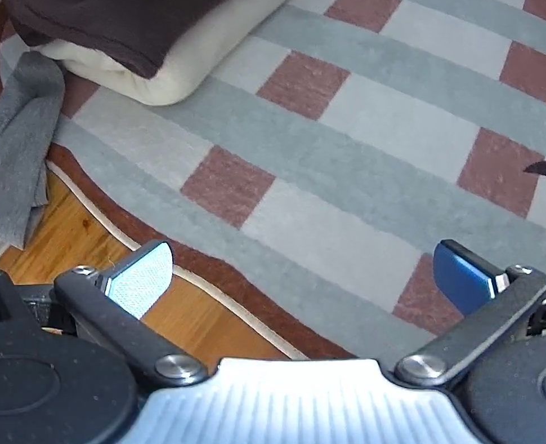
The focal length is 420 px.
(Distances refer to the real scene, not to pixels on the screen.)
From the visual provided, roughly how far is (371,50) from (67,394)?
1.464 ft

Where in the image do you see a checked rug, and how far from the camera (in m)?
(348, 91), 0.407 m

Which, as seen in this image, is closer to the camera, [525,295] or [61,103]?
[525,295]

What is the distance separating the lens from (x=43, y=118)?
16.70 inches

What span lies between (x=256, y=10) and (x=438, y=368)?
0.44 m

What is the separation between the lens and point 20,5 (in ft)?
1.20

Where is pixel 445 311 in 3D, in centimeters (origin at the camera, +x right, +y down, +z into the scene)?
(13.5, 7.5, 31.4)

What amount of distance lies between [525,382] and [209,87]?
0.43m

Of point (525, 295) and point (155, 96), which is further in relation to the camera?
point (155, 96)

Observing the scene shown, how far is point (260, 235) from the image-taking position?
1.183ft

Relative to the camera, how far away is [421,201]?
351 mm

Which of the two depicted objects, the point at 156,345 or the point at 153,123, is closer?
the point at 156,345

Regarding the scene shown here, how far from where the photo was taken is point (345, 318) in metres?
0.32

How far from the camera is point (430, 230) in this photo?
0.34 meters

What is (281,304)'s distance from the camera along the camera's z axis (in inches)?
13.21

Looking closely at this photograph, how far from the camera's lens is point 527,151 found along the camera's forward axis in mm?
350

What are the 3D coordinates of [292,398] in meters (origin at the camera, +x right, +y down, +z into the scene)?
(0.003, 0.027, 0.062)

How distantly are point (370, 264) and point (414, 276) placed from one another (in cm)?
3.7
